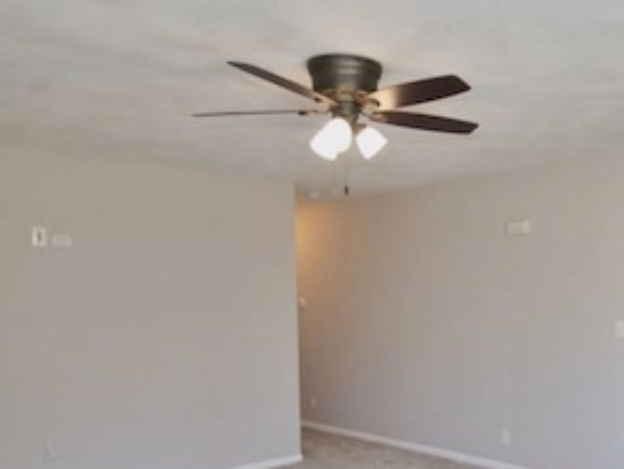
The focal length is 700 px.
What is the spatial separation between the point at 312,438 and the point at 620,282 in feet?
11.8

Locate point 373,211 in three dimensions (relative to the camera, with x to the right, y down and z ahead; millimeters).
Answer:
(595, -201, 6606)

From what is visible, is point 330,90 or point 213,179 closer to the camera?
point 330,90

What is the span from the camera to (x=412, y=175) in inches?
218

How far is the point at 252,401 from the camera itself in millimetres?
5758

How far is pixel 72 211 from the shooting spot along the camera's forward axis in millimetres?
5173

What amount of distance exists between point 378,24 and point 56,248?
324cm

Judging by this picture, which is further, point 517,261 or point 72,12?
point 517,261

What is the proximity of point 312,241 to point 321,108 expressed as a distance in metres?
3.93

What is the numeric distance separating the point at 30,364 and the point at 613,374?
150 inches

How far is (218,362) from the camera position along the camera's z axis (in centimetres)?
563

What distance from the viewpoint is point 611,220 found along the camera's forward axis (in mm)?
4447

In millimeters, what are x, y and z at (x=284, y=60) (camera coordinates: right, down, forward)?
(-82, -684, 3032)

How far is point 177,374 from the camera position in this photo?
5.45 metres

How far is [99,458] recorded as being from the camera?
16.8 ft

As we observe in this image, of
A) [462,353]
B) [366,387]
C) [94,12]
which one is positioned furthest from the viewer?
[366,387]

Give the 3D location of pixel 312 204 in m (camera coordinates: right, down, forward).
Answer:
(0.04, -0.28, 7.39)

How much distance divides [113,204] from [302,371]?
3050 mm

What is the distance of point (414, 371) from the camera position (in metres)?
6.05

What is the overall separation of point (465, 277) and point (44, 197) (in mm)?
2985

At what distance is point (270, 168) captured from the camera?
5431 millimetres

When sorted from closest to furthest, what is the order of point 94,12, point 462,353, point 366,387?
point 94,12 < point 462,353 < point 366,387

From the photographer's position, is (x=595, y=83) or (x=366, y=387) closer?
(x=595, y=83)
